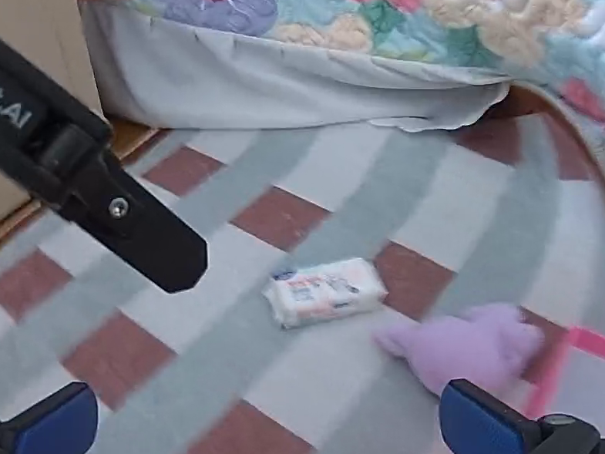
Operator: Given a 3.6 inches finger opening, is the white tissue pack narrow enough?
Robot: Yes
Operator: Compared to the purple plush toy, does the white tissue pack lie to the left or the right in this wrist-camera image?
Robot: Left
